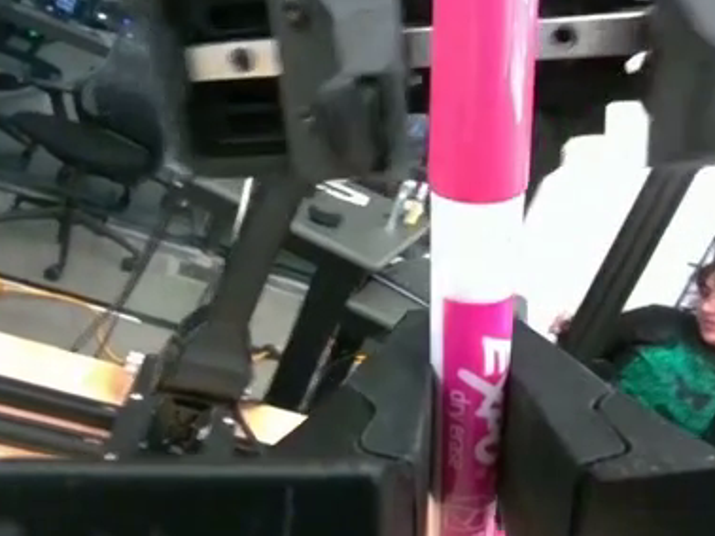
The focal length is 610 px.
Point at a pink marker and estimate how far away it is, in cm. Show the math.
Position in the image: (481, 163)
Edges: (431, 217), (520, 221)
Size in the image = sqrt((520 - 431)^2 + (221 - 217)^2) = 89 px
True size ≈ 1.1 cm
Depth = focal length * true size / size in the image = 610 * 1.1 / 89 = 7.5 cm
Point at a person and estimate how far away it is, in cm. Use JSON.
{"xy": [714, 355], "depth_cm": 144.6}
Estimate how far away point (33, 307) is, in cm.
216.5
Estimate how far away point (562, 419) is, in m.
0.065
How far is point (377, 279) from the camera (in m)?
1.252
